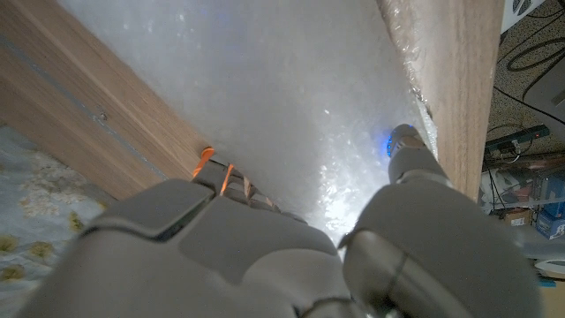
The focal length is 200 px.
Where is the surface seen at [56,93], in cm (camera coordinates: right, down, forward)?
(-33.8, -9.9, 28.9)

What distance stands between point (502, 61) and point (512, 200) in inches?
28.65

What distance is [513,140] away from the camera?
1.093 metres

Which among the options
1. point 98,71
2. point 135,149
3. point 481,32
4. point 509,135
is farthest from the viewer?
point 509,135

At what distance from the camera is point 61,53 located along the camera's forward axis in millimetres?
238

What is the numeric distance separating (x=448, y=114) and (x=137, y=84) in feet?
1.113

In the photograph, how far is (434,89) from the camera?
0.548ft

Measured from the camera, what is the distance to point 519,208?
1.287 meters

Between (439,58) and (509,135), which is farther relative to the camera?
(509,135)

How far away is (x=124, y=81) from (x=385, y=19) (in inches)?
11.42

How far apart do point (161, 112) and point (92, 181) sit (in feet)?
1.267

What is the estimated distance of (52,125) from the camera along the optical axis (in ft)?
1.156

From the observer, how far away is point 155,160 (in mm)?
346

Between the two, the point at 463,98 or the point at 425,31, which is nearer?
the point at 425,31

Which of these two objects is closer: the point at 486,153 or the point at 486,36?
the point at 486,36

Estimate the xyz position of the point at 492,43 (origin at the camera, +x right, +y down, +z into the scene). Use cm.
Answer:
(14.6, -8.0, 13.9)

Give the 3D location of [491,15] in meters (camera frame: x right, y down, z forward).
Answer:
(0.136, -0.092, 0.130)

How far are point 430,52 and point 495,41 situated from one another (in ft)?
0.127

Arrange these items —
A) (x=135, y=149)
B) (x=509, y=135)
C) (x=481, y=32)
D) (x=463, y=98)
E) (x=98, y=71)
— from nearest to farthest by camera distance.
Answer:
(x=481, y=32)
(x=463, y=98)
(x=98, y=71)
(x=135, y=149)
(x=509, y=135)

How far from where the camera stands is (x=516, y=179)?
1134 millimetres

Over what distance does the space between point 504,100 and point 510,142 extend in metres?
0.259

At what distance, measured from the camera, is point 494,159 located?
119.0 centimetres

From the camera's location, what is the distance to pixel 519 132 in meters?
1.086
